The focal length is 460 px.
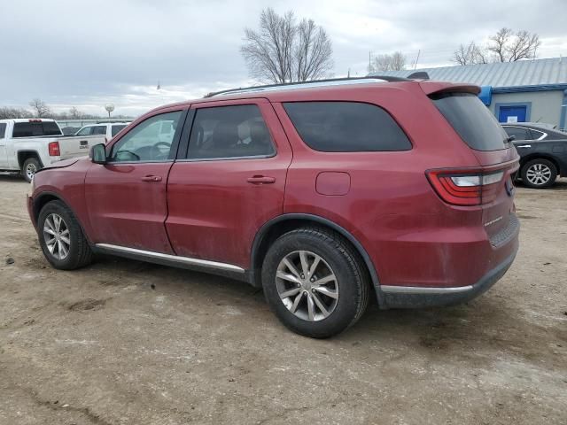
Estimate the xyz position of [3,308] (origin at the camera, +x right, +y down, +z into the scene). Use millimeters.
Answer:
(-2387, 821, 3955)

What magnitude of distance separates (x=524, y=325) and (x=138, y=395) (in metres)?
2.80

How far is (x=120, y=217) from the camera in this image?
14.1 ft

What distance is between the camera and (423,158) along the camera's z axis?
2799mm

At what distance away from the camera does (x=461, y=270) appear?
2.79m

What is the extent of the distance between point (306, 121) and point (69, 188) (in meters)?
2.73

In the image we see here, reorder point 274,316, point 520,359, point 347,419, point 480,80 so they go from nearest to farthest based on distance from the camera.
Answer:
point 347,419 < point 520,359 < point 274,316 < point 480,80

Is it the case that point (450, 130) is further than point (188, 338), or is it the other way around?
point (188, 338)

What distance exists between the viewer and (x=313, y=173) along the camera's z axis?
3.12m

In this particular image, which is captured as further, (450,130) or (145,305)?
(145,305)

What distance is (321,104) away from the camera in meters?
3.27

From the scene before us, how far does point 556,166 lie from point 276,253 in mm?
9377

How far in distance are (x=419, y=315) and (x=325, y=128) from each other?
5.67 feet

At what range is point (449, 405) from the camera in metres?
2.54

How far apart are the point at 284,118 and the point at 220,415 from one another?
2030mm

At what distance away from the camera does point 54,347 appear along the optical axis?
3.26 m

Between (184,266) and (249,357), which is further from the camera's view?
(184,266)

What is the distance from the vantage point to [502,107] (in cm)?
2138

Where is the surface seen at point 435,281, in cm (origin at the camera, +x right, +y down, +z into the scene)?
(93, 42, 284)

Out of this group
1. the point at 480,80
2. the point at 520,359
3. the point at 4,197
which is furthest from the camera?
the point at 480,80

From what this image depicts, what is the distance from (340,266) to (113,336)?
1759 millimetres

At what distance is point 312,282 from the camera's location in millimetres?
3234

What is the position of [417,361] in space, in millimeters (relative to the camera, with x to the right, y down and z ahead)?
(876, 974, 3021)
